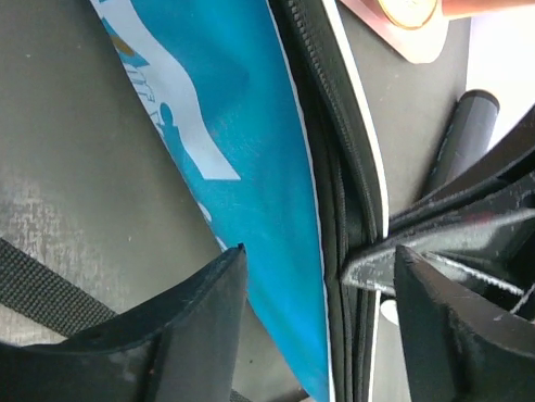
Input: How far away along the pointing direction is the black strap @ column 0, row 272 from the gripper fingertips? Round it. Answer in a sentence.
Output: The axial distance from the jaws to the black strap @ column 0, row 272 is 1 centimetre.
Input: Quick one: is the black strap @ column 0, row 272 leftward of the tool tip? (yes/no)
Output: Yes
